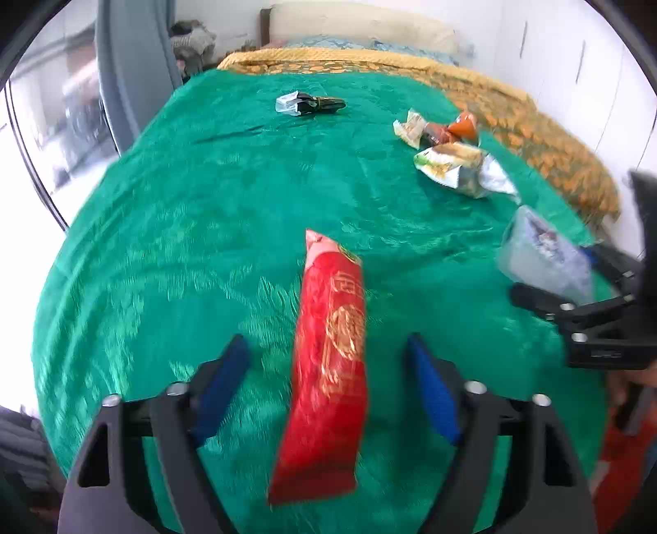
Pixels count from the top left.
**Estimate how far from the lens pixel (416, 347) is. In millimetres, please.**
104

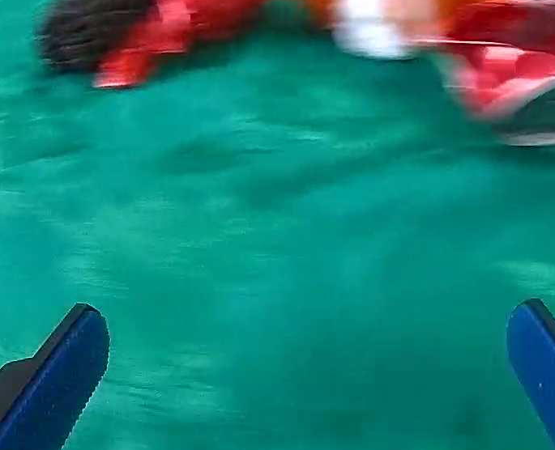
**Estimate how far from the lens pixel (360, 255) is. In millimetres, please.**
159

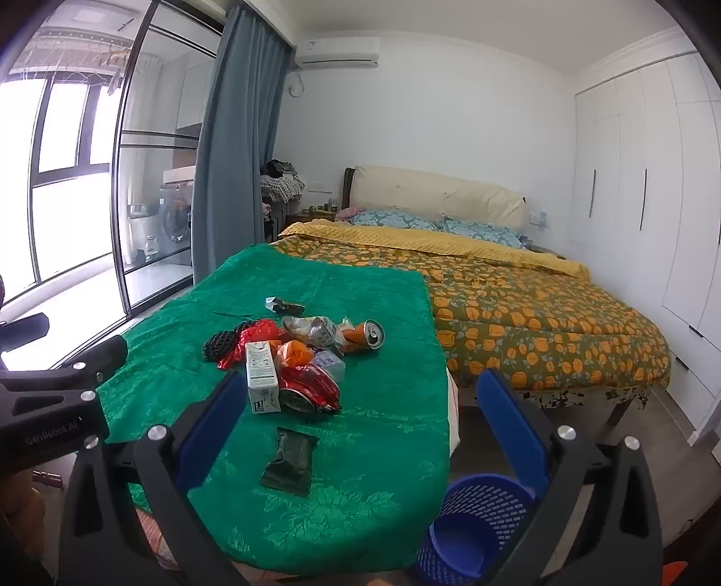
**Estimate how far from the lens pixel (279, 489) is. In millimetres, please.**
232

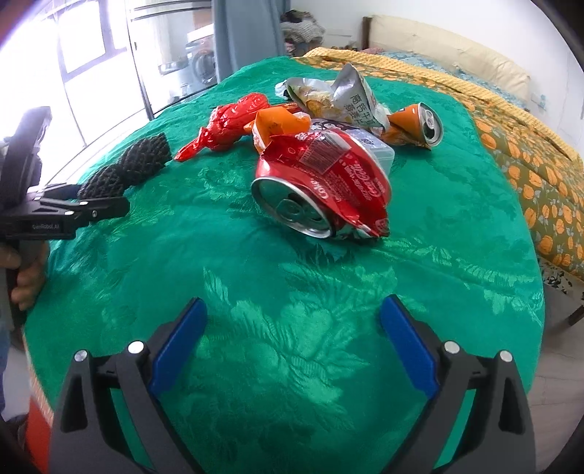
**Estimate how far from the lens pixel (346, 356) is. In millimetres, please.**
95

